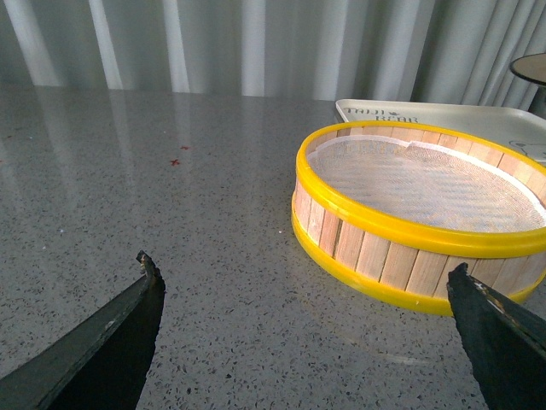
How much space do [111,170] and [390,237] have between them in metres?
0.326

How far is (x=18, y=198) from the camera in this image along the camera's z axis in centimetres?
33.7

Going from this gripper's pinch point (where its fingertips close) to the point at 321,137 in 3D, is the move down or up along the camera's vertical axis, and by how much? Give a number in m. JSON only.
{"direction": "up", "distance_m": 0.096}

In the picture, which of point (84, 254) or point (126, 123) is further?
point (126, 123)

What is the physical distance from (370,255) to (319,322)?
0.185ft

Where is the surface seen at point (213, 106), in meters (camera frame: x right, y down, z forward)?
(-0.112, -0.195, 0.640)

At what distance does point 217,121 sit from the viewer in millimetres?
563

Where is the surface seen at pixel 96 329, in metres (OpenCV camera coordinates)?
(-0.038, 0.025, 0.072)

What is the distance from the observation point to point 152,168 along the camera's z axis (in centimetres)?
40.6

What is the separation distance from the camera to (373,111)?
67.7 centimetres

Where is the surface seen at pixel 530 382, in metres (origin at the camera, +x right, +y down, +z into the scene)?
(0.055, 0.036, 0.072)

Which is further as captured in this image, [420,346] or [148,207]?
[148,207]

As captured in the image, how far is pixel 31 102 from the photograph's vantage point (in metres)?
0.621

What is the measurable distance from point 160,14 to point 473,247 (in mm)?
669

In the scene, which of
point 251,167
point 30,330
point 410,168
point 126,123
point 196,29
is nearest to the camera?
point 30,330

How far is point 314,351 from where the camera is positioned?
20.6 cm

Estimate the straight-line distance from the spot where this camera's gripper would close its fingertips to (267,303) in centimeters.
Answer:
14.2

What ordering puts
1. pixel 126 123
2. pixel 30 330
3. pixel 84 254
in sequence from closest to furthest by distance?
pixel 30 330 < pixel 84 254 < pixel 126 123

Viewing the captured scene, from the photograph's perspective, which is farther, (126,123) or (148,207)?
(126,123)

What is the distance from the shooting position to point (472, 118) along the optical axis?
2.218ft

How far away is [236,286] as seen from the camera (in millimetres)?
249

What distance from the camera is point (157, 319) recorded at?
9.4 cm

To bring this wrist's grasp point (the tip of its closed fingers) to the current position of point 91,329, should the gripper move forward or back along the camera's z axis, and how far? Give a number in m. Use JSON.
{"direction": "back", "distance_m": 0.030}

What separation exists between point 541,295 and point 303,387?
204 millimetres

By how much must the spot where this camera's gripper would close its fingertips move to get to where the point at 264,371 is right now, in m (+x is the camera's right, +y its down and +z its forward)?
(-0.013, 0.071, 0.092)

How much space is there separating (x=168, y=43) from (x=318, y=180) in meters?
0.551

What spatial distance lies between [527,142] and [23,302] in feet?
2.352
